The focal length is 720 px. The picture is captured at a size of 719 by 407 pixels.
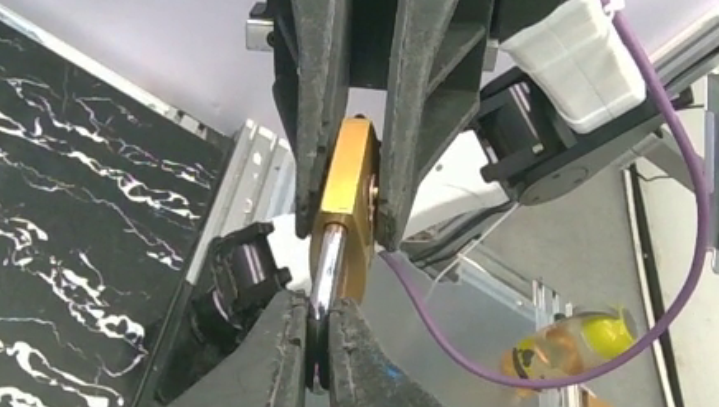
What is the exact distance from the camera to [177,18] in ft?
2.584

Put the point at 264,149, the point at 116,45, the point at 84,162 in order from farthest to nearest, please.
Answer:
the point at 264,149
the point at 116,45
the point at 84,162

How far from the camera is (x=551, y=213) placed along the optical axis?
2.855 metres

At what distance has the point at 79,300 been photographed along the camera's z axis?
2.082 feet

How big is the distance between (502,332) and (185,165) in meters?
0.491

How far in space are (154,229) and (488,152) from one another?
36.4 centimetres

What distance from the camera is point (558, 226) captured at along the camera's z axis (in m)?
2.838

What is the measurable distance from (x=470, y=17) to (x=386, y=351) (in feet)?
2.213

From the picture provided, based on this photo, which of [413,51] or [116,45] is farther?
[116,45]

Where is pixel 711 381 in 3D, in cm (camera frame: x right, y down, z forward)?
(127.4, 64.6, 260.8)

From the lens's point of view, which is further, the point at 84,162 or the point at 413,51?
the point at 84,162

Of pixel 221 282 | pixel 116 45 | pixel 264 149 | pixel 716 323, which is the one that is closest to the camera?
pixel 221 282

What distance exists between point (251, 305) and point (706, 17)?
0.519 m

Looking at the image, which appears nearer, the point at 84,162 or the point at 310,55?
the point at 310,55

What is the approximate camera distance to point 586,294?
105.96 inches

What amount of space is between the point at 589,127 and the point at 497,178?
0.258 ft

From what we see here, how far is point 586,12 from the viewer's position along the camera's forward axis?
37.4cm

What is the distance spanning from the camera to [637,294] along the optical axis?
9.626 feet

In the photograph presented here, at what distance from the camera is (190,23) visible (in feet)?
2.591

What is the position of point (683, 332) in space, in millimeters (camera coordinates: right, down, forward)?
(1265, 504, 2820)

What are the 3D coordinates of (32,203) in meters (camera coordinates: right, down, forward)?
(-0.309, 0.000, 0.659)

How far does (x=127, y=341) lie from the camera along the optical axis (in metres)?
0.642

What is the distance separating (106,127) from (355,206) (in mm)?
675
